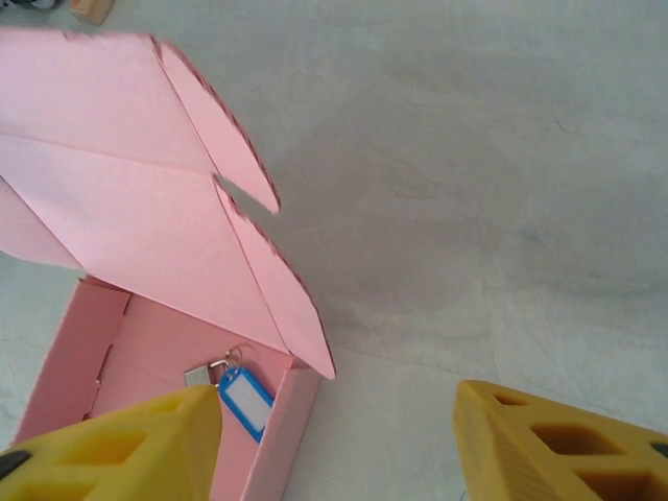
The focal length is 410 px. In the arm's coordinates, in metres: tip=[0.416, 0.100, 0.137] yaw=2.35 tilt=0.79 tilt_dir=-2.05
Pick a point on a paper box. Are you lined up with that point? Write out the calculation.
Paper box: at (119, 141)
Going straight down, the gripper lands at: (406, 386)
Offset right in the image ≈ -0.064 m
Offset up in the image ≈ 0.075 m
Image right, in the arm's axes = (cos(yaw), sin(yaw)) = (cos(2.35), sin(2.35)) = (-0.703, 0.711)
Image up, in the arm's axes = (-sin(yaw), cos(yaw)) = (-0.711, -0.703)
Move = offset right × image right + offset up × image up = -0.064 × (-0.703, 0.711) + 0.075 × (-0.711, -0.703) = (-0.008, -0.098) m
Target = tip + move = (0.416, 0.100) + (-0.008, -0.098) = (0.408, 0.002) m
Length of the move = √((-0.008)² + (-0.098)²) = 0.098 m
Lined up (within 0.02 m)? 0.098 ≥ 0.02, so no
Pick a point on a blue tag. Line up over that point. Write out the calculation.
Blue tag: at (242, 394)
Going straight down, the gripper lands at: (406, 386)
Offset right in the image ≈ -0.091 m
Offset up in the image ≈ -0.004 m
Image right, in the arm's axes = (cos(yaw), sin(yaw)) = (cos(2.35), sin(2.35)) = (-0.703, 0.711)
Image up, in the arm's axes = (-sin(yaw), cos(yaw)) = (-0.711, -0.703)
Move = offset right × image right + offset up × image up = -0.091 × (-0.703, 0.711) + (-0.004) × (-0.711, -0.703) = (0.067, -0.062) m
Target = tip + move = (0.416, 0.100) + (0.067, -0.062) = (0.483, 0.038) m
Length of the move = √(0.067² + (-0.062)²) = 0.091 m
Already lined up (within 0.02 m)? 0.091 ≥ 0.02, so no
